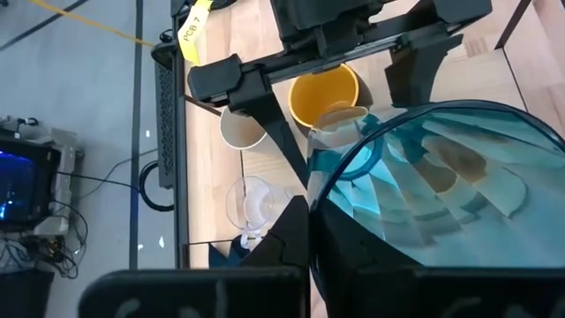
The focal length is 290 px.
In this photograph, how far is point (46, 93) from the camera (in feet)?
7.985

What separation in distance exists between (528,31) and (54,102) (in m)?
3.001

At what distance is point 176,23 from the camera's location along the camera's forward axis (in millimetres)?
685

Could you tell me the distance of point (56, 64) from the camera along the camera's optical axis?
246.6 cm

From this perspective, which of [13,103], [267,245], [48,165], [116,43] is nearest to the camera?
[267,245]

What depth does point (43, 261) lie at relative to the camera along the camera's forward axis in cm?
197.7

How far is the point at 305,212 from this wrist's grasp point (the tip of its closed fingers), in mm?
20

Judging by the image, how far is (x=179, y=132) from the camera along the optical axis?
0.616 metres

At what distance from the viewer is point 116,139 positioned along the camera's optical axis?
1952 mm

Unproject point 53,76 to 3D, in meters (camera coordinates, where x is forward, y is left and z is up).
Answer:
(2.448, 2.003, 0.736)

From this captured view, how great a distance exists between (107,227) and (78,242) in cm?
27.9

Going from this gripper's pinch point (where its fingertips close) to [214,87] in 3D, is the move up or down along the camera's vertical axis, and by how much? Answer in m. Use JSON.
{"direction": "up", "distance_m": 0.064}

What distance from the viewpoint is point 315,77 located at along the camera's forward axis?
35.9 cm

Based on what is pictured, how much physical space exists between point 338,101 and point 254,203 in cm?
21.1

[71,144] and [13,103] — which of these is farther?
[13,103]

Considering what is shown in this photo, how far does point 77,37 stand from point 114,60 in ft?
2.105

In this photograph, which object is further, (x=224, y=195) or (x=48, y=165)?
(x=48, y=165)

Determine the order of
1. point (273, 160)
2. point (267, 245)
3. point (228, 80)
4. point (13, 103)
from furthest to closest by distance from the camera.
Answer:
point (13, 103)
point (273, 160)
point (228, 80)
point (267, 245)

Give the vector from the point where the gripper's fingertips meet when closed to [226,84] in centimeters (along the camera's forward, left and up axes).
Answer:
(6.3, 4.5, 6.6)

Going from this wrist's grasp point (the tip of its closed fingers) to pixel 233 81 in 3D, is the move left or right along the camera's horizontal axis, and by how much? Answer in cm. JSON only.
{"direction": "left", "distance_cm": 4.1}

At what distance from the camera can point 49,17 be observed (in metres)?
2.704

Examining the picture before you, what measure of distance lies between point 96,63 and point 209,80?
2.628 metres

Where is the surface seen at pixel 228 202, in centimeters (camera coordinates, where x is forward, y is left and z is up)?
(54.6, 10.8, -7.9)

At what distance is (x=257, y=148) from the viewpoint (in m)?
0.389

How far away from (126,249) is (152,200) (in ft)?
1.405

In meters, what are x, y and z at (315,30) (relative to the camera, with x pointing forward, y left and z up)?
(0.165, -0.018, 0.076)

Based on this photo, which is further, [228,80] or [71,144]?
[71,144]
